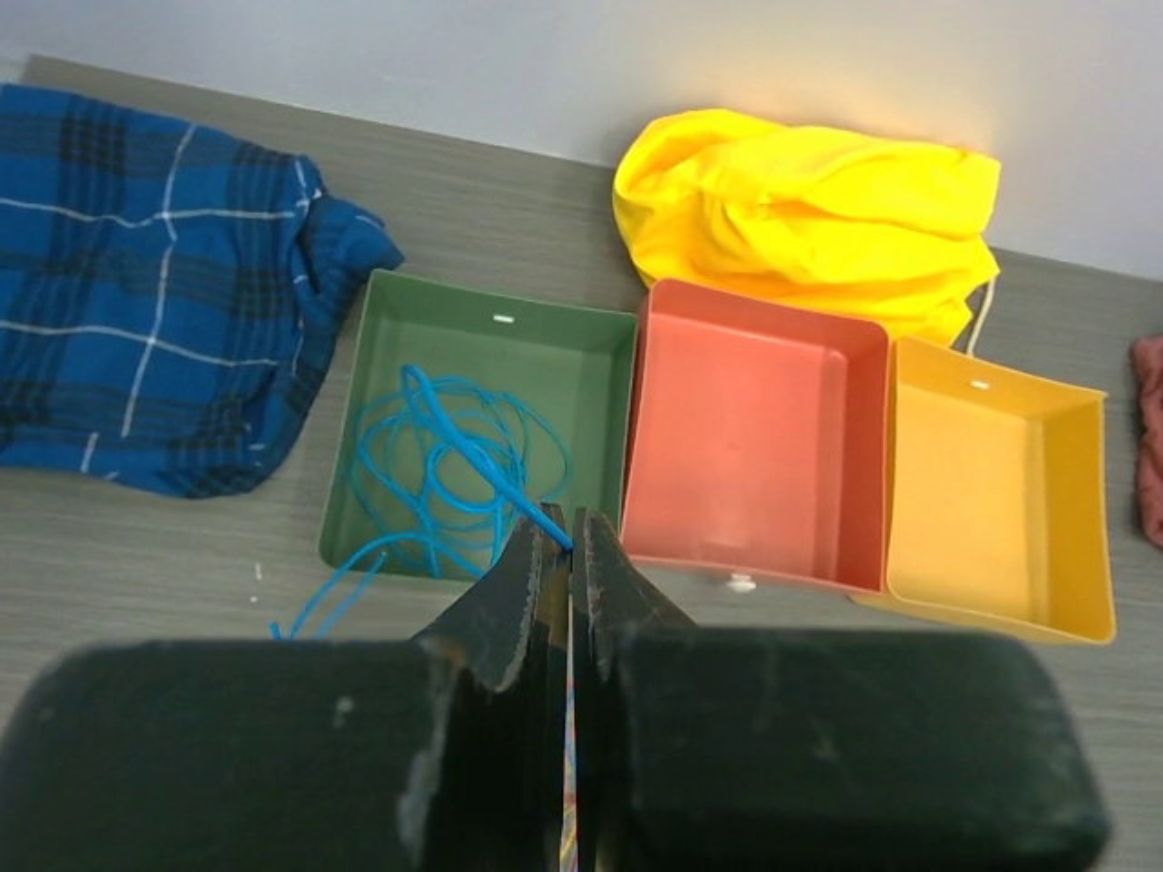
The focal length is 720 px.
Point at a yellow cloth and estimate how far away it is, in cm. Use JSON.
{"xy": [816, 202], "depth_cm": 48.4}
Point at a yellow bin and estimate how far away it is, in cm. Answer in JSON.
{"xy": [1000, 373], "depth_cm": 55.4}
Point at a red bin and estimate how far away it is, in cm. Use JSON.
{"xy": [753, 318], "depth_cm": 53.6}
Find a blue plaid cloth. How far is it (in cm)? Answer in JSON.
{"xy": [146, 271], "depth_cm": 46.5}
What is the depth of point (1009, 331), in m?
0.64
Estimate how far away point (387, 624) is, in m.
0.47
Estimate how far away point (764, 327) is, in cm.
54.7
